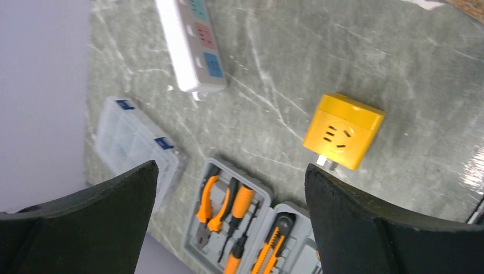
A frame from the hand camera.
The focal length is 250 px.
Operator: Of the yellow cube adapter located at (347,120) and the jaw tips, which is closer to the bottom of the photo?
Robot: the jaw tips
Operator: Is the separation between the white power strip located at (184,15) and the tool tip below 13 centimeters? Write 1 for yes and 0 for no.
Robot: 0
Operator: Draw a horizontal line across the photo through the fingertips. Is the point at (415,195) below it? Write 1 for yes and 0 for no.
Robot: 1
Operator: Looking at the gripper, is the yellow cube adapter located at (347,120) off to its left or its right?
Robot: right
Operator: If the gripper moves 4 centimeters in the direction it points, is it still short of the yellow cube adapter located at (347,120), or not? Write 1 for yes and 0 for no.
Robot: 1
